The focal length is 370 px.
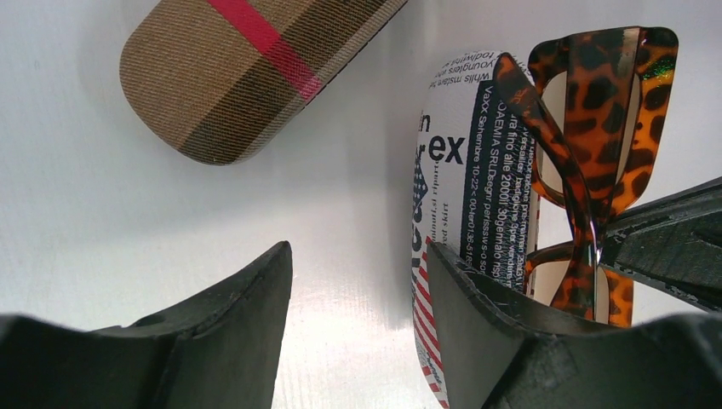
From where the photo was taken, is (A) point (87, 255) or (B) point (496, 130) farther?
(A) point (87, 255)

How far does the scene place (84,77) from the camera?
0.486 feet

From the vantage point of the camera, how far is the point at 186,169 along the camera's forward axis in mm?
165

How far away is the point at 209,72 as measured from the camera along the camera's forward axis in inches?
5.08

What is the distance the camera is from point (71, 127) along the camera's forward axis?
15.0 centimetres

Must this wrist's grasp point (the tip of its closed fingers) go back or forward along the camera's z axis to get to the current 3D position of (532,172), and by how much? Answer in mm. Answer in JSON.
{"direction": "back", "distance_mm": 28}

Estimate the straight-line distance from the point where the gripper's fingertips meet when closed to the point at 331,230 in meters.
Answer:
0.04

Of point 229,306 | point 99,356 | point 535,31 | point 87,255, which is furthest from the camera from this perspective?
point 535,31

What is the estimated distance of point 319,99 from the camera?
6.93 inches

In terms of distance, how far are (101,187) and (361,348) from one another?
0.495 feet

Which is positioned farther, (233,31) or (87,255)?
(87,255)

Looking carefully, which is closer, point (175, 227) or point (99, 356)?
point (99, 356)

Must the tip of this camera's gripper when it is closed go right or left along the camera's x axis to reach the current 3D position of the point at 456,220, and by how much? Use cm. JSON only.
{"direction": "right", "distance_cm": 3.6}

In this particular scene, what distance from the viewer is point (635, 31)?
4.50 inches

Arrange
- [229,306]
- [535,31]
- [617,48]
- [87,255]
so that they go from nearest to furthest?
[229,306], [617,48], [87,255], [535,31]

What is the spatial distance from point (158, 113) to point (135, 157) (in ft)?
0.13

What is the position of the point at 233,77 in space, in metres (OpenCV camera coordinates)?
(-0.046, -0.046, 0.130)

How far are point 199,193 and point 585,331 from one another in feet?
0.52

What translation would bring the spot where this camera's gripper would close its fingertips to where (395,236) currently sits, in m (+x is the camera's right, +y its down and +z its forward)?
(0.019, -0.002, 0.051)

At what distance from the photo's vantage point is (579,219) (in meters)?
0.13

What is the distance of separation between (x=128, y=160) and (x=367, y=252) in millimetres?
119

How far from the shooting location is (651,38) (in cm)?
11.3

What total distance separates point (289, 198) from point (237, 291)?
0.09 meters

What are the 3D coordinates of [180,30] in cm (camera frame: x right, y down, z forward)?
(-6.4, -6.2, 12.7)

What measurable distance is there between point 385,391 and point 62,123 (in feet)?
0.69

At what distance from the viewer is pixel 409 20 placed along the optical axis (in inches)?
7.14

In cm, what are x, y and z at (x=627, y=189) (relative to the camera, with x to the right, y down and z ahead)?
(9.1, -0.6, 12.6)
